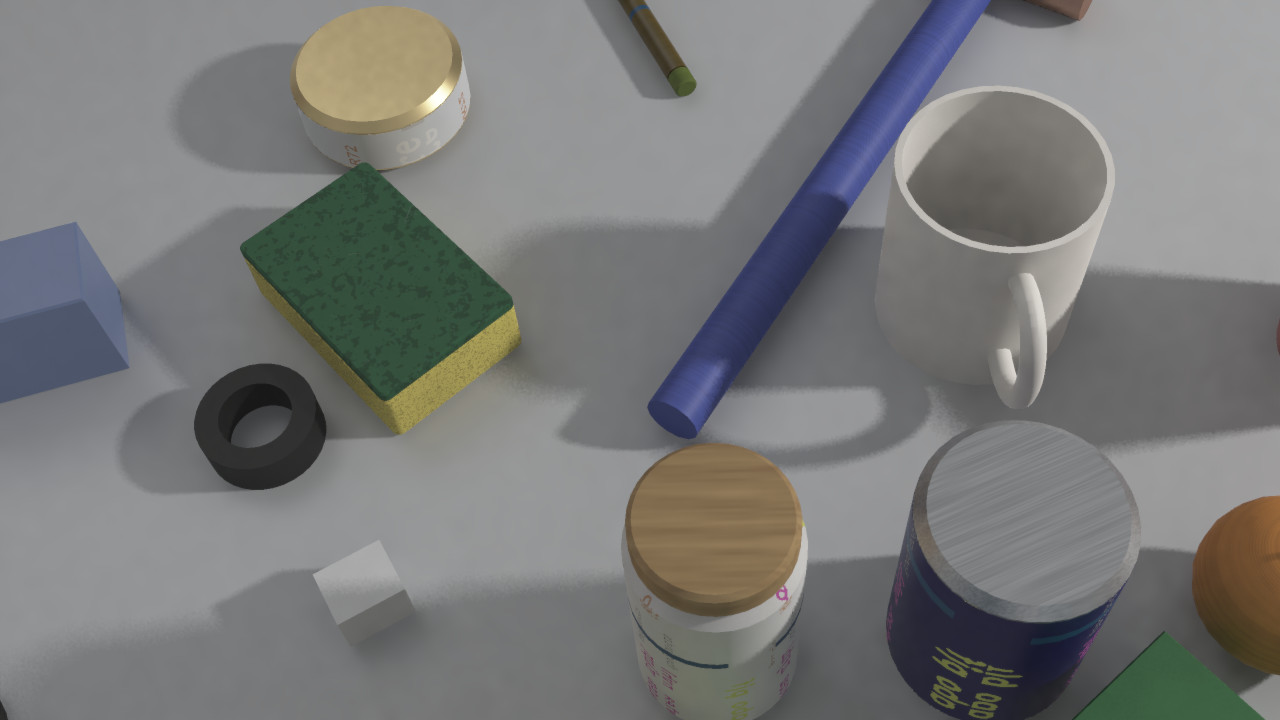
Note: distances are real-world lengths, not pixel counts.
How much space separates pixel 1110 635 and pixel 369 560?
0.293 m

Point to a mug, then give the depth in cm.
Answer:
(998, 197), 64.3 cm

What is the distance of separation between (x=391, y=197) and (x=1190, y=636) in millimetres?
386

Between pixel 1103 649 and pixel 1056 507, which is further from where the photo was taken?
pixel 1103 649

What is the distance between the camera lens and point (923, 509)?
18.71 inches

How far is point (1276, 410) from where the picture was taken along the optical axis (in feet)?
2.003

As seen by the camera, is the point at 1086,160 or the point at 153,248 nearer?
the point at 1086,160

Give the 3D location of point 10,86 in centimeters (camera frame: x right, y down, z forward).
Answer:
(-33.1, -14.4, 75.6)

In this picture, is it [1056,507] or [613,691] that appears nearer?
[1056,507]

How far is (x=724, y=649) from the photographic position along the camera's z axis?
47.7 cm

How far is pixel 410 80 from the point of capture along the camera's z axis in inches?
27.31

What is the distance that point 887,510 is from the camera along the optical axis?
1.955 feet

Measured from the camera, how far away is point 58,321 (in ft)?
2.017

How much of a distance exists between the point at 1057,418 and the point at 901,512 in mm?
82

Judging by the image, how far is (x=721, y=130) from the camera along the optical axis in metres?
0.712

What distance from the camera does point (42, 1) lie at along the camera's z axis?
0.789m

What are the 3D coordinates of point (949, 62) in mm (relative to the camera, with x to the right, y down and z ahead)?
(157, -151, 727)

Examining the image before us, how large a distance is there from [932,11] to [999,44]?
0.044m
